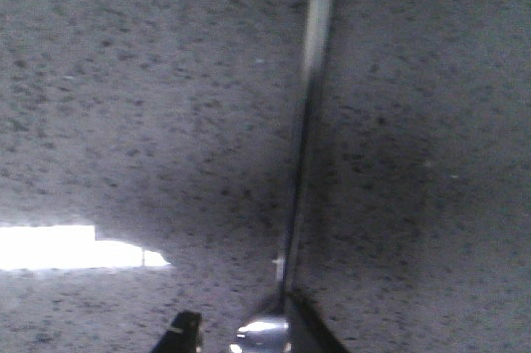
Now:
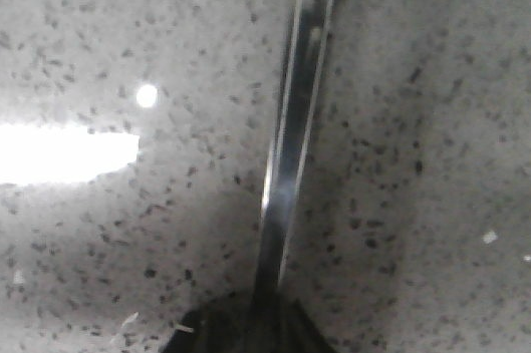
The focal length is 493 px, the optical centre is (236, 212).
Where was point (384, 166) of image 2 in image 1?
[357, 122]
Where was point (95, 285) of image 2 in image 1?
[191, 200]
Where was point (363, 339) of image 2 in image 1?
[356, 235]
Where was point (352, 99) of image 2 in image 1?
[335, 83]
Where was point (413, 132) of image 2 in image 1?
[370, 101]
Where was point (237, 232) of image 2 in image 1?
[274, 165]
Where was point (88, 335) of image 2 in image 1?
[186, 235]
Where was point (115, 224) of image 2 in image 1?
[204, 161]
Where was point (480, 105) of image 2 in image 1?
[406, 84]
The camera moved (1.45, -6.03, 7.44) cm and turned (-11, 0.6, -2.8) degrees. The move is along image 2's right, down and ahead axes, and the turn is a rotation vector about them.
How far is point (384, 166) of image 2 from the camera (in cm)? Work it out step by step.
Same point in image 1: (357, 122)
Lens distortion: small
Without the rotation = (357, 122) rotated by (11, -0.6, 2.8) degrees = (365, 26)
Shift in y = 26 - 166 = -140 px
Pixels from centre = 26 - 212 = -186 px
Depth = (focal length * move down - pixels from centre * move ahead) / shift = (493 * (-6.03) - (-186) * 7.44) / (-140) = (-2972.79 - (-1383.84)) / (-140) = -1588.95 / (-140) = 11.3 cm
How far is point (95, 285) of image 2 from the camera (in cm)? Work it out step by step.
Same point in image 1: (191, 200)
Lens distortion: small
Without the rotation = (191, 200) rotated by (11, -0.6, 2.8) degrees = (188, 101)
Shift in y = 101 - 285 = -184 px
Pixels from centre = 101 - 212 = -111 px
Depth = (focal length * move down - pixels from centre * move ahead) / shift = (493 * (-6.03) - (-111) * 7.44) / (-184) = (-2972.79 - (-825.84)) / (-184) = -2146.95 / (-184) = 11.7 cm
